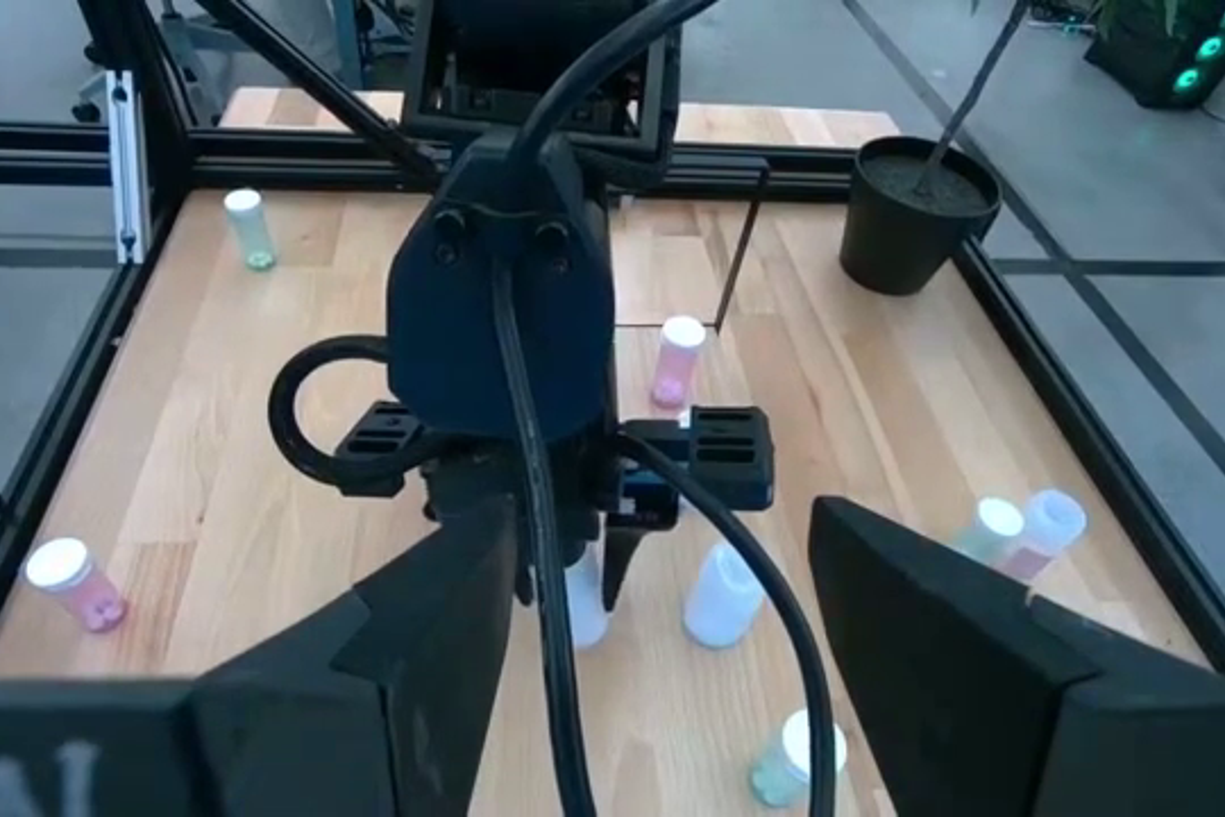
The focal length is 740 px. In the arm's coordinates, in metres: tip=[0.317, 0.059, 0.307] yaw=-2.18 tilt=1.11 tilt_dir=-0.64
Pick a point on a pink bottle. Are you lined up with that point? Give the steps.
Pink bottle: pixel (62, 575)
Spot straight below the gripper: below the picture
Gap right in the picture ≈ -0.255 m
Gap up in the picture ≈ 0.124 m
Picture right, in the arm's axes = (cos(yaw), sin(yaw)) = (cos(-2.18), sin(-2.18)) = (-0.572, -0.820)
Picture up, in the arm's axes = (-sin(yaw), cos(yaw)) = (0.820, -0.572)
Move = gap right × picture right + gap up × picture up = -0.255 × (-0.572, -0.820) + 0.124 × (0.820, -0.572) = (0.248, 0.138) m
Target = tip + move = (0.317, 0.059) + (0.248, 0.138) = (0.565, 0.197) m
Length of the move = √(0.248² + 0.138²) = 0.284 m
Lined up (within 0.02 m)? 0.284 ≥ 0.02, so no
